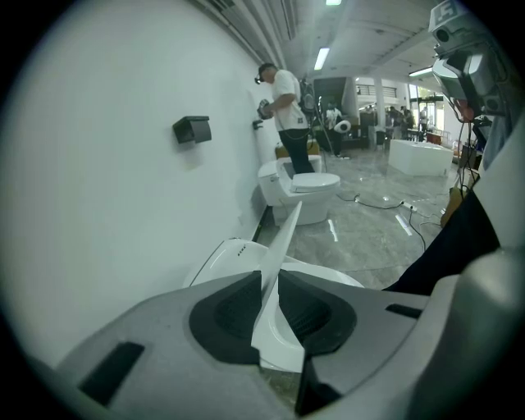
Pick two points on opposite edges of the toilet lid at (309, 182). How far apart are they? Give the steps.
True size: about 40.9 cm
Endpoints: (292, 182), (339, 182)
Size in the image = 339 - 292 = 47 px
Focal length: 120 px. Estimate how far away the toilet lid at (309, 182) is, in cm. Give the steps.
Distance = focal length * true size / size in the image = 120 * 40.9 / 47 = 104.4 cm
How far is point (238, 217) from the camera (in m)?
0.967
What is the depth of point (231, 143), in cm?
92.2
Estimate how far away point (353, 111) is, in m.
3.413
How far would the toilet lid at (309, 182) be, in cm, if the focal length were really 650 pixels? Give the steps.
Distance = focal length * true size / size in the image = 650 * 40.9 / 47 = 565.6 cm
